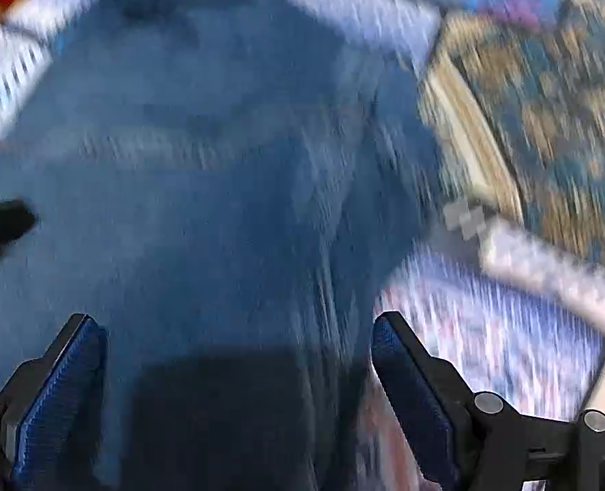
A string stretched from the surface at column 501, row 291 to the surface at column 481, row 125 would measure 94mm.
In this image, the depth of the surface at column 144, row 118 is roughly 167mm.
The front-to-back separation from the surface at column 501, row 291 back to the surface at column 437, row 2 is 56mm.
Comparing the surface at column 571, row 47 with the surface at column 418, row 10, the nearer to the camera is the surface at column 571, row 47.
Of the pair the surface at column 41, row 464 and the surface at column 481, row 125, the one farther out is the surface at column 481, row 125.
